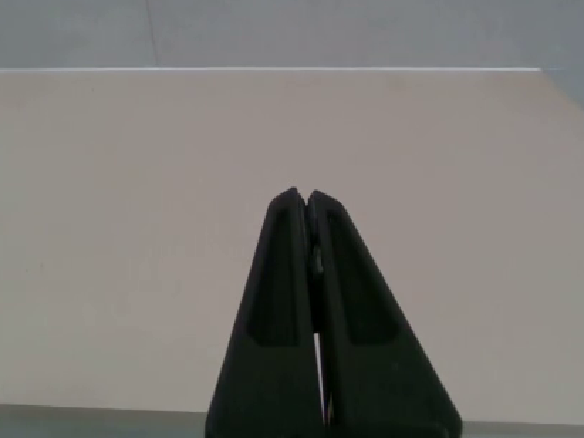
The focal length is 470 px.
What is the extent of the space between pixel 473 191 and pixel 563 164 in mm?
134

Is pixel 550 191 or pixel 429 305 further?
pixel 550 191

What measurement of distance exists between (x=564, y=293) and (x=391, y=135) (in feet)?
0.88

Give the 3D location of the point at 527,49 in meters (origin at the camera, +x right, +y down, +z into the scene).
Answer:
(0.363, -0.262, 0.727)

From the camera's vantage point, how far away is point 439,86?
2.272 feet

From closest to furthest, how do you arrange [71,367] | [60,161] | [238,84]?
1. [71,367]
2. [60,161]
3. [238,84]

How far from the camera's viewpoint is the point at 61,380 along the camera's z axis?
330 millimetres

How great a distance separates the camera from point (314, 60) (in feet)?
2.42

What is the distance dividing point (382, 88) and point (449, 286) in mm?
368

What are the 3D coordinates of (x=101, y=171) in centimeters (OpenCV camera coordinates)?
(-21.6, -5.4, 51.5)

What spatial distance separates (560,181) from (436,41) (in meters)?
0.31

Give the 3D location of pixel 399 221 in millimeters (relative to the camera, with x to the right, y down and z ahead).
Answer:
(106, 2, 466)

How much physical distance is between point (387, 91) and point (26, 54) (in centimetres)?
56.2

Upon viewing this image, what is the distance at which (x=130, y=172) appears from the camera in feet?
1.69

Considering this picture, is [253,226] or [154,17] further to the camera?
[154,17]

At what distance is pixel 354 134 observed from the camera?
58.5 centimetres

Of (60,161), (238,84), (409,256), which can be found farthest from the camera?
(238,84)

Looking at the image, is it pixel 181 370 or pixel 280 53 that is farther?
pixel 280 53

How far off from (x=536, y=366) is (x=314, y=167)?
291 mm

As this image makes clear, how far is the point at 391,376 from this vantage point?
70 millimetres

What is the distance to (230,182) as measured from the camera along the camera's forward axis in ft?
1.65

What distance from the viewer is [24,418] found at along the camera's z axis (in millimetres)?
315

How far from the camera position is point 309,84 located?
2.235 ft
